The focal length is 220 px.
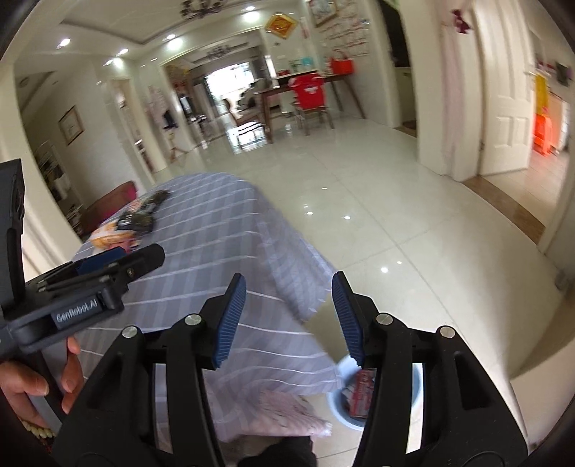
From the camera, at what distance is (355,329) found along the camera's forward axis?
0.074 m

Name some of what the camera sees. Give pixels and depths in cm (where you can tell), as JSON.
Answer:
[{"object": "wooden dining table", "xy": [266, 110]}, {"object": "red diamond-shaped wall ornament", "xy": [282, 24]}, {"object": "chandelier", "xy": [201, 7]}, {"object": "small blue bin", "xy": [417, 380]}, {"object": "chair", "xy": [310, 96], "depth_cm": 226.9}]

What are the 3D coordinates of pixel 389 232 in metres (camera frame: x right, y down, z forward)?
(0.543, 0.021, 1.106)

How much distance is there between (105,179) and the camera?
97.09 inches

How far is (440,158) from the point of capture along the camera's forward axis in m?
1.216

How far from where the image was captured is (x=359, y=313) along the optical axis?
3.11 inches

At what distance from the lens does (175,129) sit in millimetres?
3532

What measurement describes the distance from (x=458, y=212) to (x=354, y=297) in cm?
140.4

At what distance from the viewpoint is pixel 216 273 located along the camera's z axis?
0.214m

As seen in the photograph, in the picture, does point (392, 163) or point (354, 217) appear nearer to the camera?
point (354, 217)

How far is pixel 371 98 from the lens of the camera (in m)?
2.291

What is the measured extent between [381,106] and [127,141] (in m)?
3.534

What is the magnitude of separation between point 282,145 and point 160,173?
2.397 m

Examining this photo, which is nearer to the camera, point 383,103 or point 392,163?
point 392,163

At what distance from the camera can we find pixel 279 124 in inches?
139.63

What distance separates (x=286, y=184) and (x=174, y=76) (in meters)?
3.839

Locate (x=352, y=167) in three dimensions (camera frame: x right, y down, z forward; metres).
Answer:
(0.537, -0.506, 1.752)

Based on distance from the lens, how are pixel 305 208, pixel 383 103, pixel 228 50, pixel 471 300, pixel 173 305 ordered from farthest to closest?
pixel 228 50
pixel 383 103
pixel 305 208
pixel 471 300
pixel 173 305
